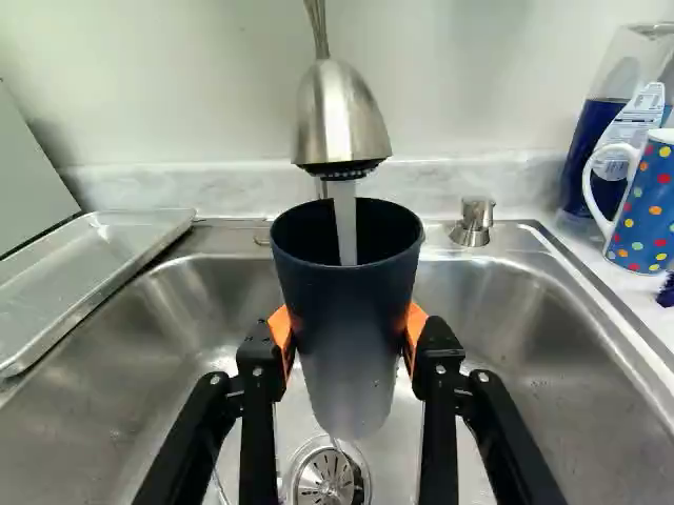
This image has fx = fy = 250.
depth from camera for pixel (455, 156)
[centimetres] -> ~39.2 centimetres
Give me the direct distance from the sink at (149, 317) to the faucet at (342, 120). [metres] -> ~0.391 metres
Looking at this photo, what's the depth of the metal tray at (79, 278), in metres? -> ~0.352 metres
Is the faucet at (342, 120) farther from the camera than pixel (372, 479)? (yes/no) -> No
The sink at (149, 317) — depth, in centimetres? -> ~35.4 centimetres
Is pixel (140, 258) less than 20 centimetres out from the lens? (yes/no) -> No
